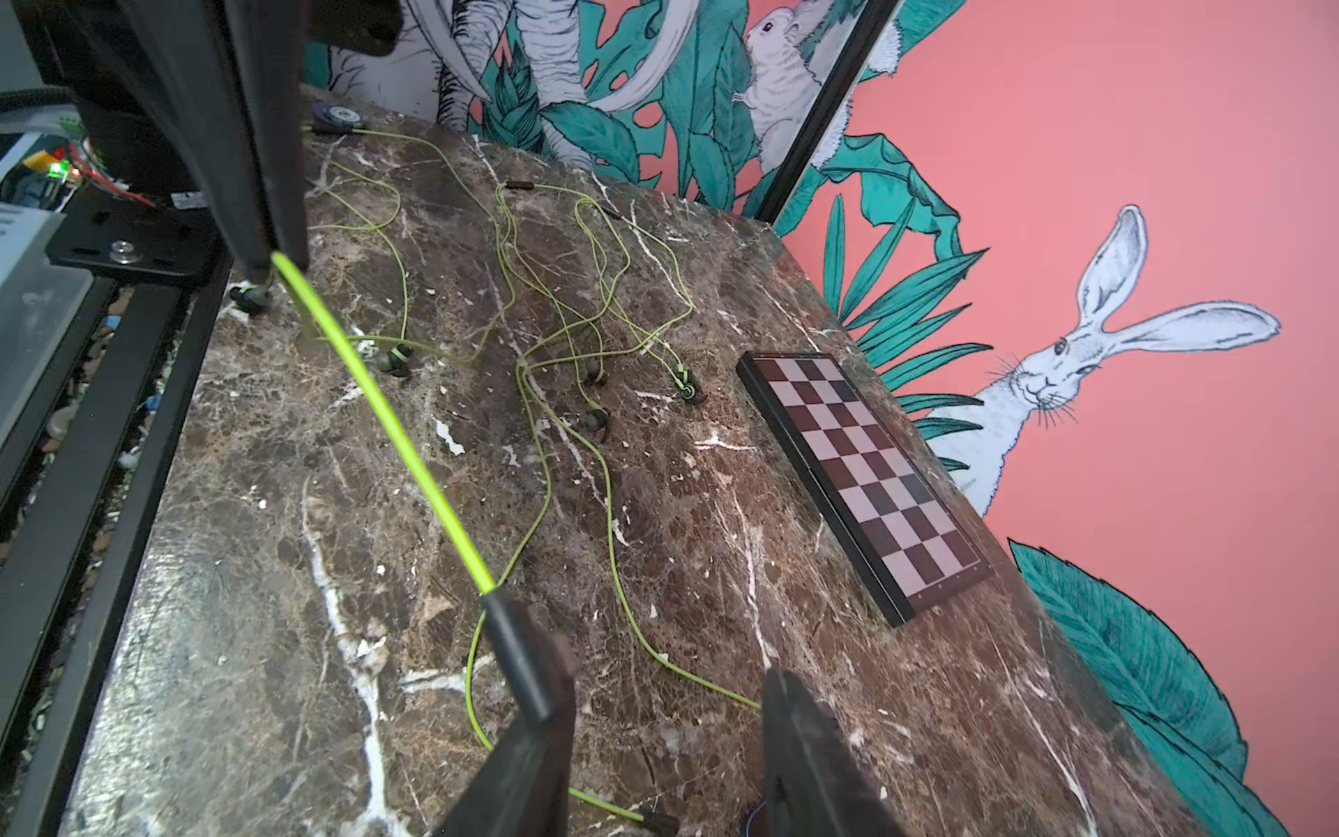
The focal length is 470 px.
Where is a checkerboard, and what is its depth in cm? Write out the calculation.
Pixel: (913, 556)
Edges: (789, 353), (943, 600)
Span in pixels = sqrt((943 - 789)^2 + (600 - 353)^2) = 291 px
True span ≈ 27.2 cm
Distance from the camera = focal length * true span / span in pixels = 470 * 27.2 / 291 = 43.9 cm
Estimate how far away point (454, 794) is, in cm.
21.8
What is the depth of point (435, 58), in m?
0.58
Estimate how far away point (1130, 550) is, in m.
0.47
